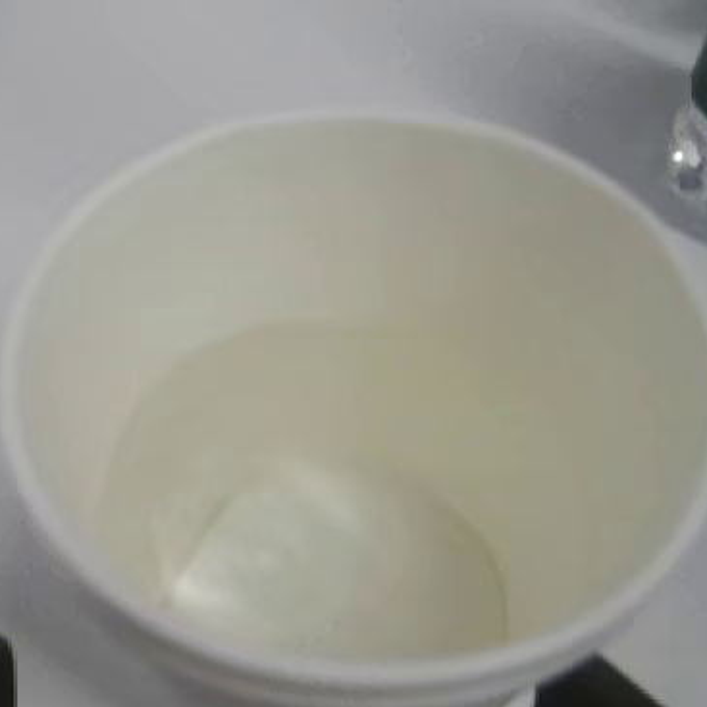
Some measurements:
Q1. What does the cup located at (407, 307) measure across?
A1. 77 mm.

